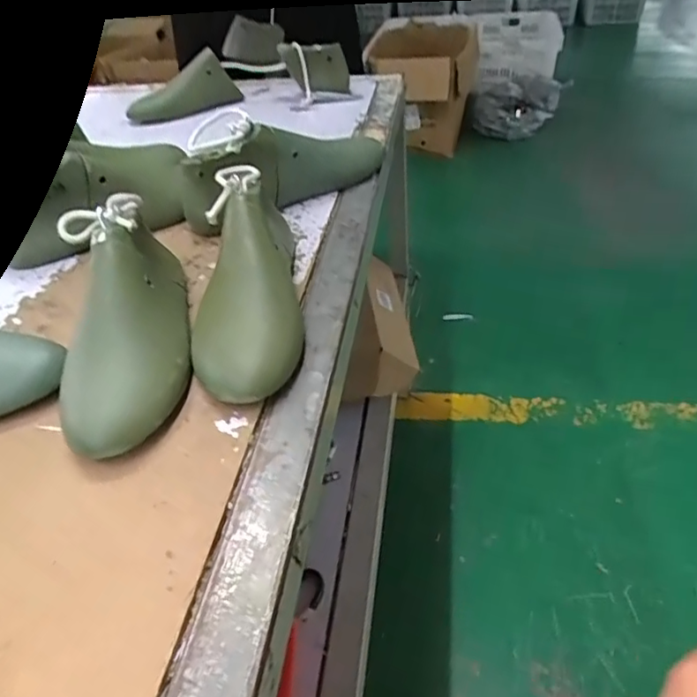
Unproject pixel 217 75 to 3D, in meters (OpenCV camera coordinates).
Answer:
(-0.203, -0.423, 0.914)

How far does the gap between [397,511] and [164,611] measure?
93.3cm

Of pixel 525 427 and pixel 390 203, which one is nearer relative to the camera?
pixel 390 203

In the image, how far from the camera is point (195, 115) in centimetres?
93.1

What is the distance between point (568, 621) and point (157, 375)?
90.5cm

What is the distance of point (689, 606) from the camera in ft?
3.198

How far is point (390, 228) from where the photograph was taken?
1133mm

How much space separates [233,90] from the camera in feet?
3.085

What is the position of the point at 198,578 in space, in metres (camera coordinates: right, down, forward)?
(-0.077, 0.119, 0.305)

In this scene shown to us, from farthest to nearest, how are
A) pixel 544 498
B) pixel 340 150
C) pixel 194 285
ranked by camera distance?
pixel 544 498, pixel 340 150, pixel 194 285

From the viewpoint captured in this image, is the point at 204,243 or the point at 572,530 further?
the point at 572,530

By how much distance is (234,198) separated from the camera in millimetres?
466

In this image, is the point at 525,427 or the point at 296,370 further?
the point at 525,427

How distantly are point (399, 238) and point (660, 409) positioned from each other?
2.486 ft

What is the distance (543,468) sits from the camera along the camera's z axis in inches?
49.38

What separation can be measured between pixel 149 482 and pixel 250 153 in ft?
1.183

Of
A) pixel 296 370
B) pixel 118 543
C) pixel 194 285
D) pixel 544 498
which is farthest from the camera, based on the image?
pixel 544 498

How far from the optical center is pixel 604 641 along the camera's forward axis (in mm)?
958

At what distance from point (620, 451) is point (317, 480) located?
3.497ft

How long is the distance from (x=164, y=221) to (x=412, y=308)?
0.731 metres

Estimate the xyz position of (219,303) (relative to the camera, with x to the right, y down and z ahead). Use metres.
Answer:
(-0.096, -0.034, 0.441)

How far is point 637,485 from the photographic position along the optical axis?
1.184 meters

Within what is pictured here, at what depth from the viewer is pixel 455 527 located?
1183mm
